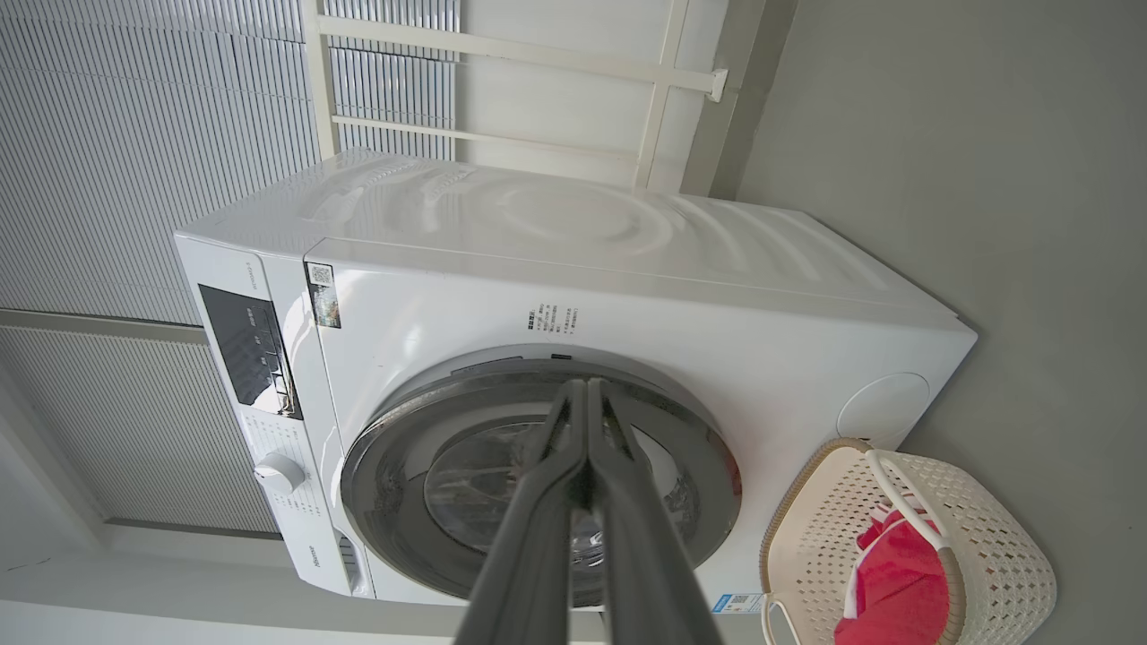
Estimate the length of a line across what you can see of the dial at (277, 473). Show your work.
Real span ≈ 5.7 cm
Edge pixels: (262, 458), (294, 490)
Span in pixels = sqrt((294 - 262)^2 + (490 - 458)^2) = 45 px
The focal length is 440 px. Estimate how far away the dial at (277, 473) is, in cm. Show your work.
Depth = focal length * real span / span in pixels = 440 * 5.7 / 45 = 55.7 cm
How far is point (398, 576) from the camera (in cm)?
71.4
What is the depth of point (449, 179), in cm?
71.0
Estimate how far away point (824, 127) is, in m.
0.838
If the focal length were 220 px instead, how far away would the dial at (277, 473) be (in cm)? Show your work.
Depth = focal length * real span / span in pixels = 220 * 5.7 / 45 = 27.9 cm
